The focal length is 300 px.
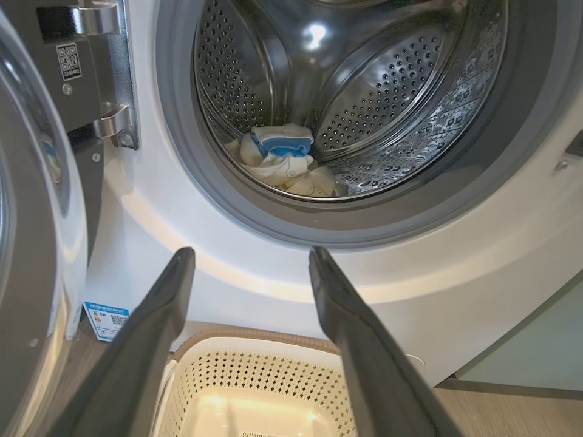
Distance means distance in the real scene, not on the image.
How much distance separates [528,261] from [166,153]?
377 millimetres

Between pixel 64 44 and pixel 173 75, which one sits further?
pixel 173 75

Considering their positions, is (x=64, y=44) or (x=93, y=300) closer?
(x=64, y=44)

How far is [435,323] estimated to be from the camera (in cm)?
40.2

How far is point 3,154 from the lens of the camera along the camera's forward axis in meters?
0.14

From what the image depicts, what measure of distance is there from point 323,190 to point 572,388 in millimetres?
543

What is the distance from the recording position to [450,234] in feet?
1.07

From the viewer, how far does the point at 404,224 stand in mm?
320

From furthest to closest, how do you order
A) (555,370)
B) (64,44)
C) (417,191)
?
1. (555,370)
2. (417,191)
3. (64,44)

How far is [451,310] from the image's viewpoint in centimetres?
38.2

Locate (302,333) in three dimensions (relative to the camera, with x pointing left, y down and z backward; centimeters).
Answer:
(-1.4, 16.4, -42.9)

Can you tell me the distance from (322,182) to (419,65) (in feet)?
1.01

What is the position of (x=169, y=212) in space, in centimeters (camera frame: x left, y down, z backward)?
(13.1, -0.6, -30.5)

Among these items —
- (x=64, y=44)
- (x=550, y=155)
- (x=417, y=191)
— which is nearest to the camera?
(x=64, y=44)

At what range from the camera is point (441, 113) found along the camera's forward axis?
0.54 meters

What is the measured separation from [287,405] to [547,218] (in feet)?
1.41

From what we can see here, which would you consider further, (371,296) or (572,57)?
(371,296)

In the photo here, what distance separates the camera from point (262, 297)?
0.38 m

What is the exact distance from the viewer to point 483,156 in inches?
11.33

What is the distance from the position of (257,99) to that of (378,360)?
0.59m

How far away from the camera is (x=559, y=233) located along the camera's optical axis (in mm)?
303

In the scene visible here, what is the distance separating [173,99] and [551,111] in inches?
11.65

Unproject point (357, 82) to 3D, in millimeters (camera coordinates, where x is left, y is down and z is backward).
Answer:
(-126, -262, -583)
